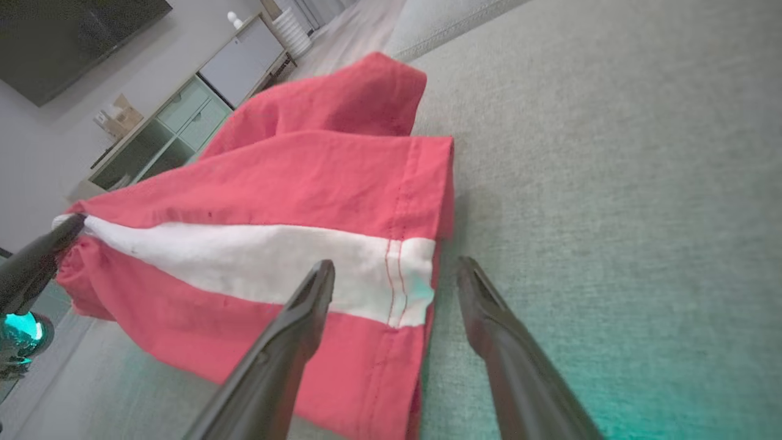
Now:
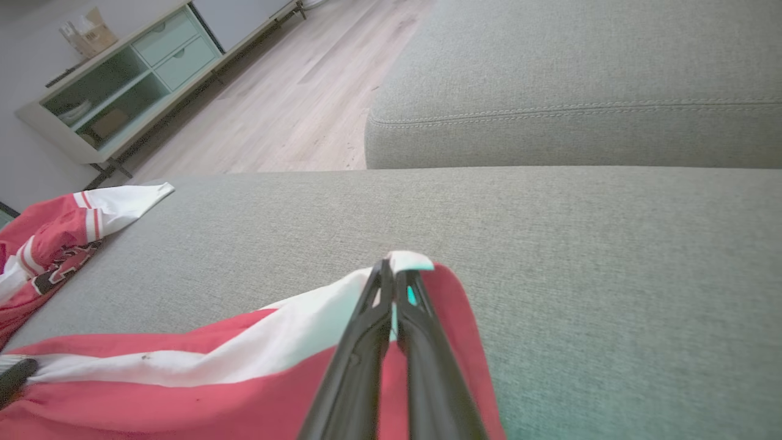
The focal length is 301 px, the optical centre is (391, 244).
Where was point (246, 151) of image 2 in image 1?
hidden
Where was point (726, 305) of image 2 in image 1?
out of view
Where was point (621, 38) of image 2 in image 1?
out of view
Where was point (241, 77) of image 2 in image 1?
hidden
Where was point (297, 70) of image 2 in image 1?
hidden
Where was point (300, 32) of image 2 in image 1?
[295, 76]
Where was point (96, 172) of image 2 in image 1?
hidden
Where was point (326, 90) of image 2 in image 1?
hidden
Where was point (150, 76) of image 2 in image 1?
[176, 140]
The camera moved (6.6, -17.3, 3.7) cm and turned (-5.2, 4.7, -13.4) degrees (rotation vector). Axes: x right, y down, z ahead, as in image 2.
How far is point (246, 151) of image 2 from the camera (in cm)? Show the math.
Match in image 1: hidden, so can't triangulate
Depth ≈ 133.6 cm
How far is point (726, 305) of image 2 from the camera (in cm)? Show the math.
Match in image 1: out of view, so can't triangulate
Depth ≈ 12.7 cm
